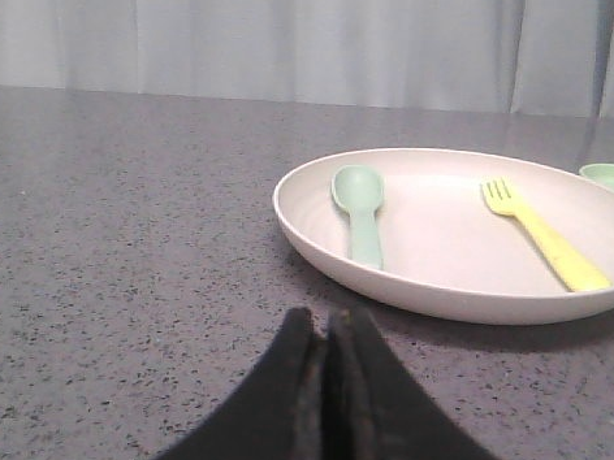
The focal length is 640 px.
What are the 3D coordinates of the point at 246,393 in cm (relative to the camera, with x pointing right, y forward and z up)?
(-0.8, 8.8, -2.2)

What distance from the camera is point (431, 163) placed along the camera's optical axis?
0.477 meters

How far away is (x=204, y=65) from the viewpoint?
74.6cm

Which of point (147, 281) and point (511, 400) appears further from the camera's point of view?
point (147, 281)

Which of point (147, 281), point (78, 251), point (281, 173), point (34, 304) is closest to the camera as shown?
point (34, 304)

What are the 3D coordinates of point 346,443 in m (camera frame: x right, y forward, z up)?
(0.006, 0.093, -0.031)

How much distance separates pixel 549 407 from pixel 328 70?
0.560m

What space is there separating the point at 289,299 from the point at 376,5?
492mm

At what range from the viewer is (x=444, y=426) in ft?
0.260

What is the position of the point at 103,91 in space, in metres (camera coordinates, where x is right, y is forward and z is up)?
(-0.240, 0.764, 0.164)

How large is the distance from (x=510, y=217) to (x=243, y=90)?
0.424m

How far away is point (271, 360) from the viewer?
99 mm

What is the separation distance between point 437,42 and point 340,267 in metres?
0.504

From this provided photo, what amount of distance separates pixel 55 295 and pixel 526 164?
32.3 cm

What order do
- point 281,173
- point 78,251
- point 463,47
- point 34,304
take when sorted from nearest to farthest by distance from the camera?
1. point 34,304
2. point 78,251
3. point 281,173
4. point 463,47

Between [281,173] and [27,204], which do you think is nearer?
[27,204]

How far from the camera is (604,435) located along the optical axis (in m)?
0.240

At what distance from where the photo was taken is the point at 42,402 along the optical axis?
0.251 metres

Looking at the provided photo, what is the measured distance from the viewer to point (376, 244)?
35.8cm

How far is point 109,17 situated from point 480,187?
0.486m

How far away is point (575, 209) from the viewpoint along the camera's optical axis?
420 millimetres

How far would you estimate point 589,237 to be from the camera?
39.5 cm

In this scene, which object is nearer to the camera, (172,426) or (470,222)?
(172,426)
